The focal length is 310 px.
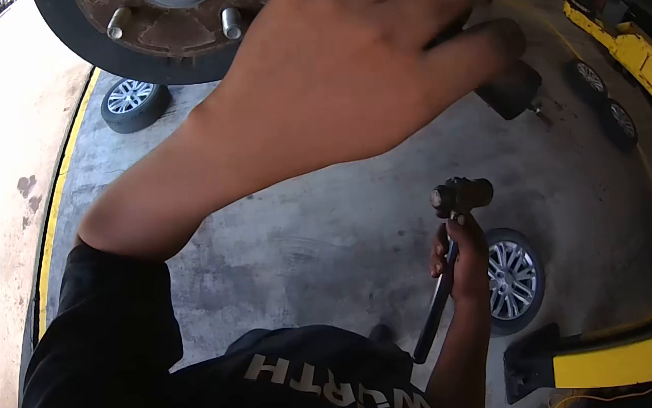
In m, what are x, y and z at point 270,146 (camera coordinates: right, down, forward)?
(-0.025, -0.025, 0.134)

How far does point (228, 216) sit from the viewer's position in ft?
5.261

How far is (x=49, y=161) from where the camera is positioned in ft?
5.651

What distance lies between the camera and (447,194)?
15.11 inches

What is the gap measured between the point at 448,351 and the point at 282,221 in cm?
132.1

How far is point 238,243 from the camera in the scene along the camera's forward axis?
62.34 inches

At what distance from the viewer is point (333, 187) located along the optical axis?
1.654 metres

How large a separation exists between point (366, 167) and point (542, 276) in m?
1.199

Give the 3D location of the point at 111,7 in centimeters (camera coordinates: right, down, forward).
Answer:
(-12.6, -11.9, 12.5)

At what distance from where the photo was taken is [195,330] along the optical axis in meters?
1.337

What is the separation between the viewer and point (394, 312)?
1.481m

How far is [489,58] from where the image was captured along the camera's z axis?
3.88 inches

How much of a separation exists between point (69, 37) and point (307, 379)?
35.6 centimetres

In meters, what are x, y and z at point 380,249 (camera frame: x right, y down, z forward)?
(0.290, 0.239, 1.606)

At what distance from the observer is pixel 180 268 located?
1477 millimetres

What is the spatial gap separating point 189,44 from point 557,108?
329.0 cm
